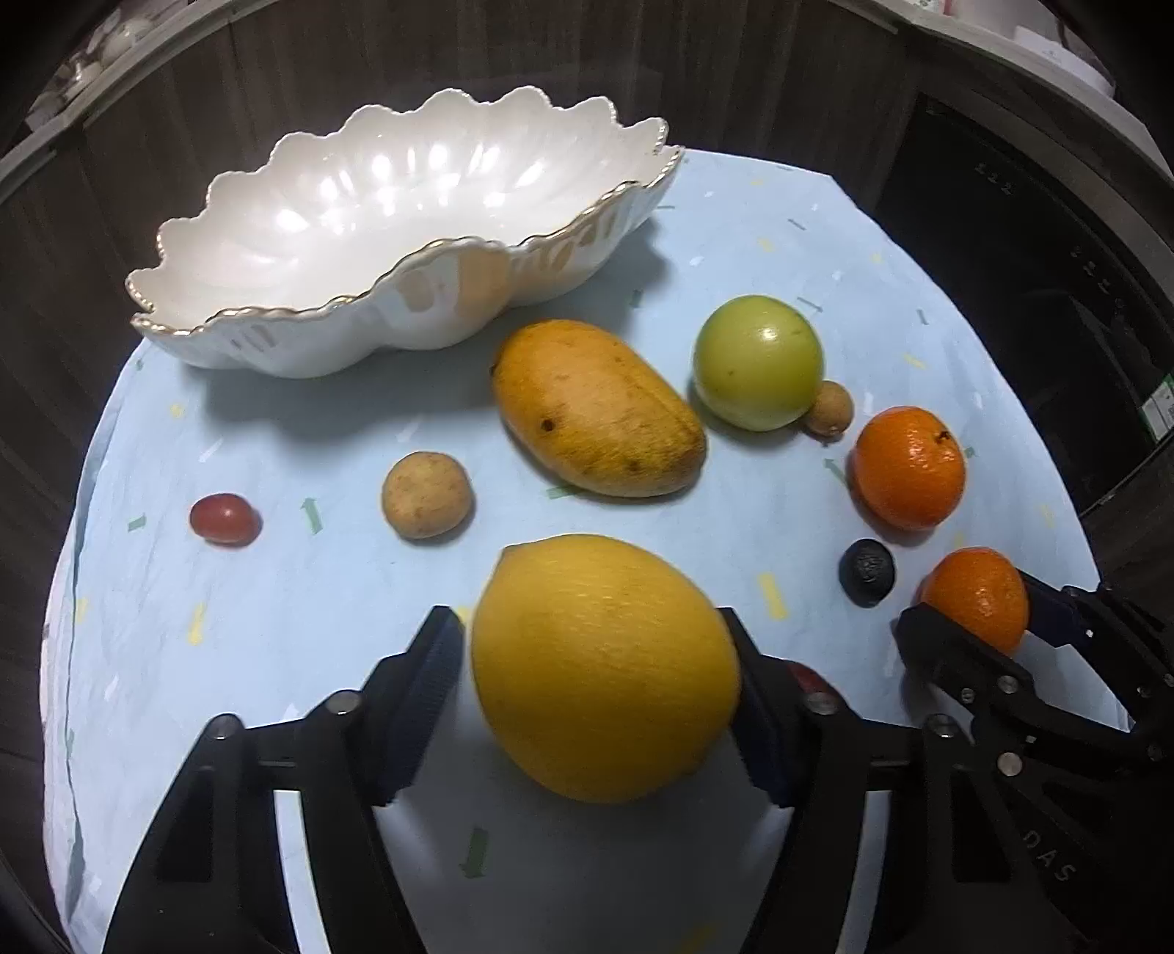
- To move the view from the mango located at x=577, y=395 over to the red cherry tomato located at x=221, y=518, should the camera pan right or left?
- left
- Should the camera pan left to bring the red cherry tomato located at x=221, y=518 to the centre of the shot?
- yes
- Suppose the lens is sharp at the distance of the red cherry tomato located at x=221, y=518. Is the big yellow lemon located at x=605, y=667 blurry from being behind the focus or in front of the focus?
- in front of the focus
